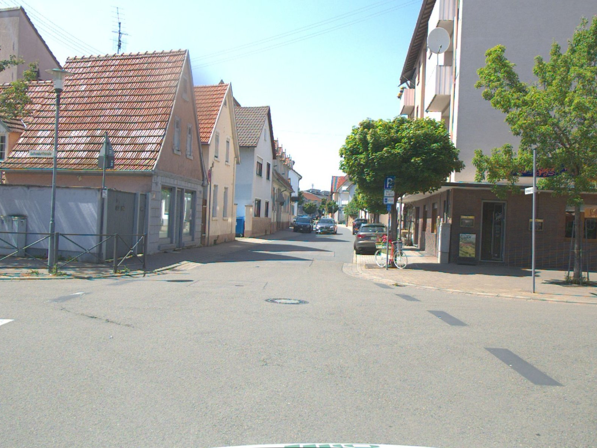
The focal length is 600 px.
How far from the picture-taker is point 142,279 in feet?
47.0

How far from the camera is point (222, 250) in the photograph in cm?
2610

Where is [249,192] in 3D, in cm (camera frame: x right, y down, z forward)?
(-328, -200, 4059)

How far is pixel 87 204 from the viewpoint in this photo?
55.0ft

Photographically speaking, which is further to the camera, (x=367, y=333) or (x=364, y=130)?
(x=364, y=130)

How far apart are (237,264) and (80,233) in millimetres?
5269

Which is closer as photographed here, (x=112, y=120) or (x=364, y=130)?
(x=364, y=130)

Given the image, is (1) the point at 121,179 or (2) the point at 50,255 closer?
(2) the point at 50,255

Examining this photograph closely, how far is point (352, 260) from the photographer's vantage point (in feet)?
80.4

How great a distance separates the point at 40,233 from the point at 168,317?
10.3m

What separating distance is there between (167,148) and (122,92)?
11.4 feet

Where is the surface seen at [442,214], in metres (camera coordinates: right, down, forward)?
(6.16, -0.40, 25.82)

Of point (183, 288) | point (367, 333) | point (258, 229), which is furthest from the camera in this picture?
point (258, 229)

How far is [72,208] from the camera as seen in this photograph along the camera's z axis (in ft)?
55.5

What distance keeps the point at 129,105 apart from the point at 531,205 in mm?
15595

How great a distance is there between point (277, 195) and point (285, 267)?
40.2 meters

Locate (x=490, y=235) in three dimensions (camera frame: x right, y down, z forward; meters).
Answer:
(7.97, 0.46, 25.01)

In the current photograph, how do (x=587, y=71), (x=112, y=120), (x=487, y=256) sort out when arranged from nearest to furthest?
(x=587, y=71)
(x=112, y=120)
(x=487, y=256)

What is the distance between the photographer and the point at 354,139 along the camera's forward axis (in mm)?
21446

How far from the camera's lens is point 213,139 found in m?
29.0

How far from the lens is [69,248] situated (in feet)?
55.7

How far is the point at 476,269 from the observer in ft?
66.9

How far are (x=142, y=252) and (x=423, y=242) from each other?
672 inches
